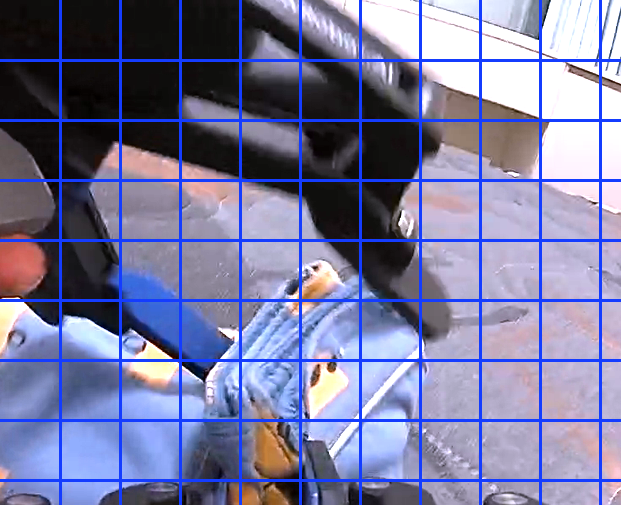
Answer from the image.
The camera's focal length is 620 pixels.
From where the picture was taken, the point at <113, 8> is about 11 cm away.
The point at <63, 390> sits 19 cm from the camera.
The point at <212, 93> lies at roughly 12 cm from the camera.
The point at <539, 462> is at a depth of 26 cm.
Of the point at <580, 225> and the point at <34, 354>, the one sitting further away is the point at <580, 225>.
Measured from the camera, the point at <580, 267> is 66 cm away.
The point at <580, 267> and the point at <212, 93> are 63 cm apart.
